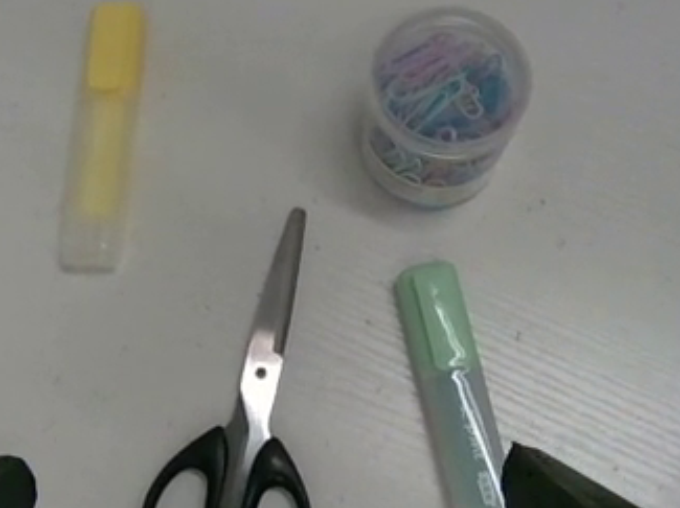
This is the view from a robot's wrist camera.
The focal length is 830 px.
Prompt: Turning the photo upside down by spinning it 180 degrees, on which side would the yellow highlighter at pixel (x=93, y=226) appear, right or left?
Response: right

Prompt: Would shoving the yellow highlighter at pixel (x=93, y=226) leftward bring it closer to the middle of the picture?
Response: no

